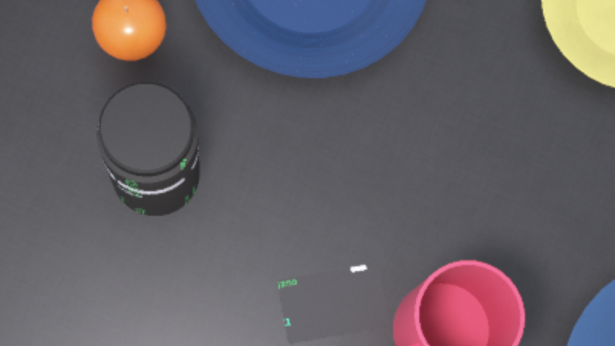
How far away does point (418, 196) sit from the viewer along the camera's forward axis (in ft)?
3.34

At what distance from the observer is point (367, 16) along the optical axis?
1043 millimetres

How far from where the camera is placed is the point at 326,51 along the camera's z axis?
3.372ft

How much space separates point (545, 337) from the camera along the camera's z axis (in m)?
1.00

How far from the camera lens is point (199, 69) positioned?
40.45 inches
